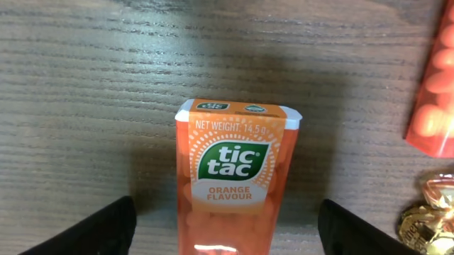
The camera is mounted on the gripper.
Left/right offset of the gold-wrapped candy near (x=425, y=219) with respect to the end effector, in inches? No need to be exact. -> 3 in right
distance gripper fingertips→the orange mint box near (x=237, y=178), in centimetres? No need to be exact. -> Approximately 3 cm
